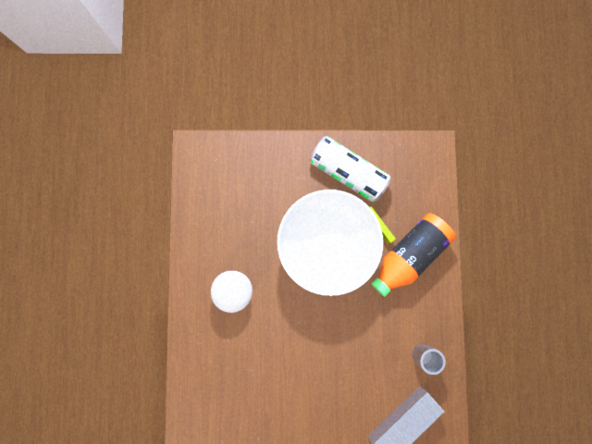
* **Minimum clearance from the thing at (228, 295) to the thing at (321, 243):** 67 mm
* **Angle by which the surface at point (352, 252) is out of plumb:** 41 degrees
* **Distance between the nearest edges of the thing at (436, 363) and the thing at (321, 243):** 149 mm
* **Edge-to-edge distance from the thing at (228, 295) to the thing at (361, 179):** 218 mm
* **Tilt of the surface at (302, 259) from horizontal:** 49 degrees
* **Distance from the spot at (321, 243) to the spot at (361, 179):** 128 mm
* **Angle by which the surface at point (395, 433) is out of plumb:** 89 degrees
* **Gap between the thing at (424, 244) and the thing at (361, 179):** 74 mm
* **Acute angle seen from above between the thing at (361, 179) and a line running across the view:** 33 degrees
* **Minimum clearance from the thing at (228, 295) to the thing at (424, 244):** 196 mm
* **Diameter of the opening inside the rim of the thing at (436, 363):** 32 mm
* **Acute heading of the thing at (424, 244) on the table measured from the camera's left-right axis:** 44 degrees
